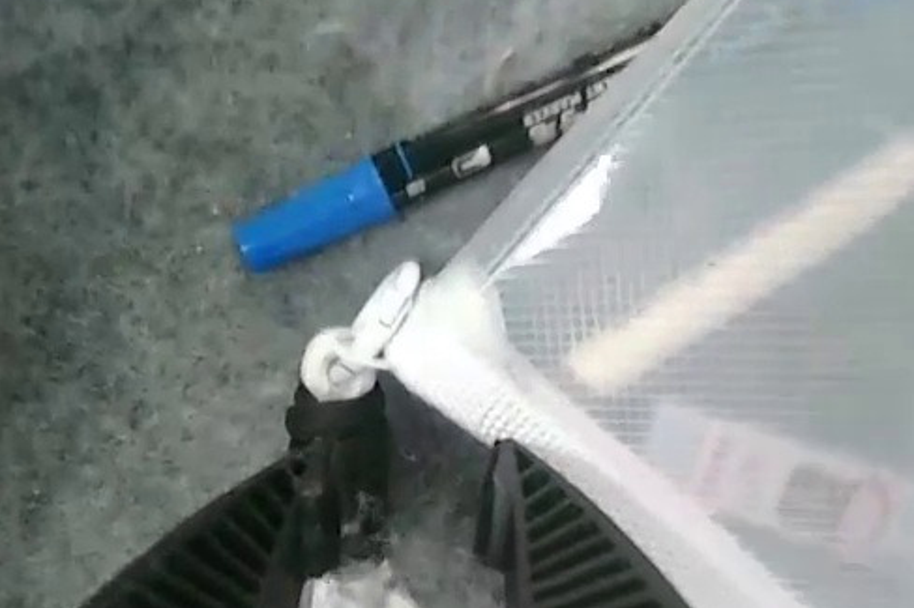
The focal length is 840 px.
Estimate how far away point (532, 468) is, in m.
0.117
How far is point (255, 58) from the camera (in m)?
0.134
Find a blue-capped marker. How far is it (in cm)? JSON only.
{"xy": [409, 171], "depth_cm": 13.4}
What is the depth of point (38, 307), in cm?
14.2
